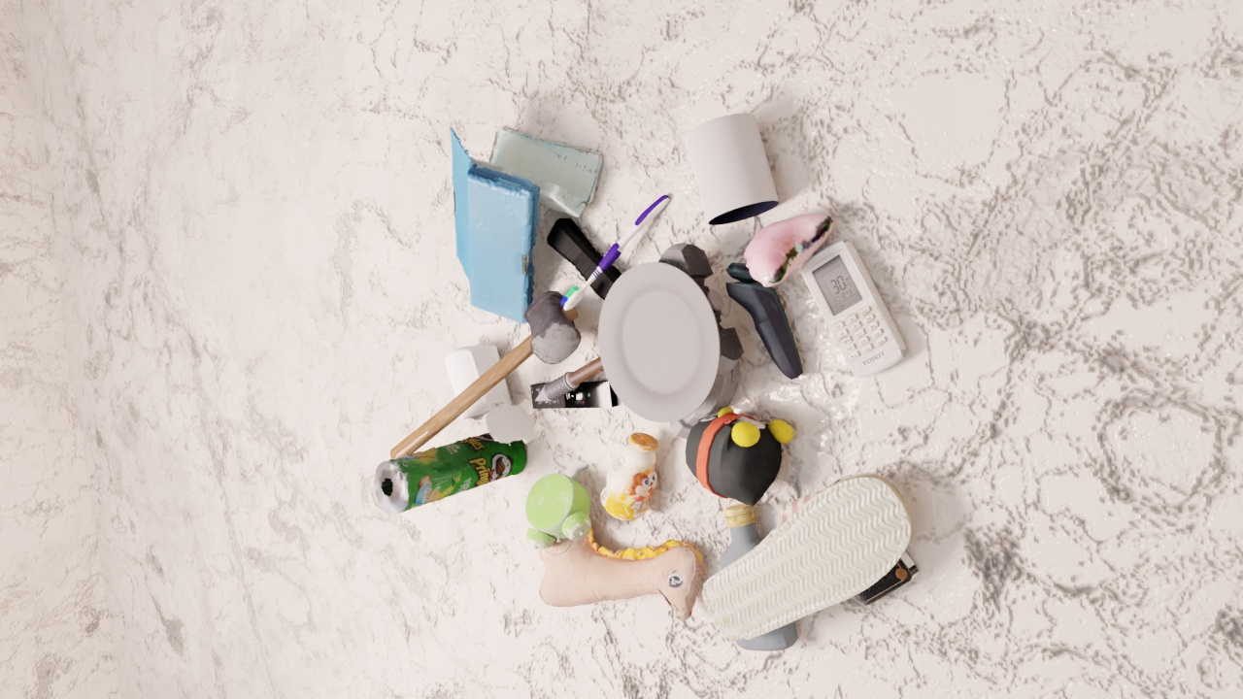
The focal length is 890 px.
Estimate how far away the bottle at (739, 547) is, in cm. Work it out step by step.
Edges: (737, 503), (771, 651)
Physical size across the view ≈ 17.3 cm
Size in pixels = √((771 - 737)² + (651 - 503)²) = 152 px
Depth = focal length · physical size / size in pixels = 890 · 17.3 / 152 = 101.3 cm
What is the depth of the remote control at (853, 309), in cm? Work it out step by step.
Edges: (822, 249), (883, 370)
Physical size across the view ≈ 13.8 cm
Size in pixels = √((883 - 822)² + (370 - 249)²) = 136 px
Depth = focal length · physical size / size in pixels = 890 · 13.8 / 136 = 90.3 cm
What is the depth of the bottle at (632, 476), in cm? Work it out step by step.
Edges: (649, 434), (616, 518)
Physical size across the view ≈ 11.2 cm
Size in pixels = √((649 - 616)² + (518 - 434)²) = 90 px
Depth = focal length · physical size / size in pixels = 890 · 11.2 / 90 = 110.8 cm
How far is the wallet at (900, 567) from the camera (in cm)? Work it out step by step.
Edges: (886, 478), (866, 605)
Physical size across the view ≈ 13.6 cm
Size in pixels = √((886 - 866)² + (605 - 478)²) = 129 px
Depth = focal length · physical size / size in pixels = 890 · 13.6 / 129 = 93.8 cm
